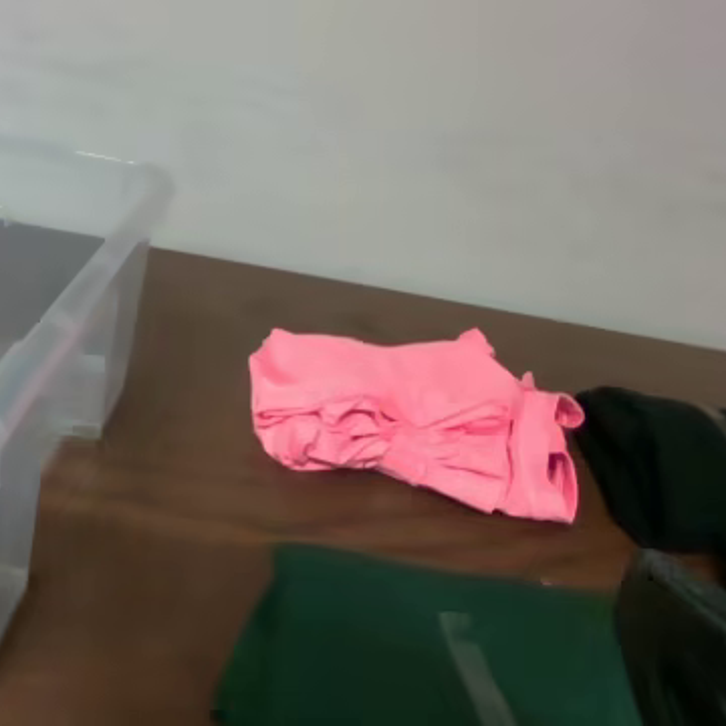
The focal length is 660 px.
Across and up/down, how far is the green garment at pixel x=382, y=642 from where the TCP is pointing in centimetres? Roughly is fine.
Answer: right 3cm, then down 13cm
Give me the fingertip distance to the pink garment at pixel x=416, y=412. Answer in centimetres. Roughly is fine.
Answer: 31cm
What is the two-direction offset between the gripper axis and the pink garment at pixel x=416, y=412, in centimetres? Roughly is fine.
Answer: right 7cm, then down 12cm
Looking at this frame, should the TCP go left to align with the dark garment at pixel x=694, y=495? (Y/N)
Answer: N
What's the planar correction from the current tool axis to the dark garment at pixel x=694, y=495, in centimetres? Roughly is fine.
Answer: right 23cm, then down 15cm
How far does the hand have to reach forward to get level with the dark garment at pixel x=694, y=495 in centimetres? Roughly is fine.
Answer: 23cm
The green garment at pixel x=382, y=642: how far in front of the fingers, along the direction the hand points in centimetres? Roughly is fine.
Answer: 11cm
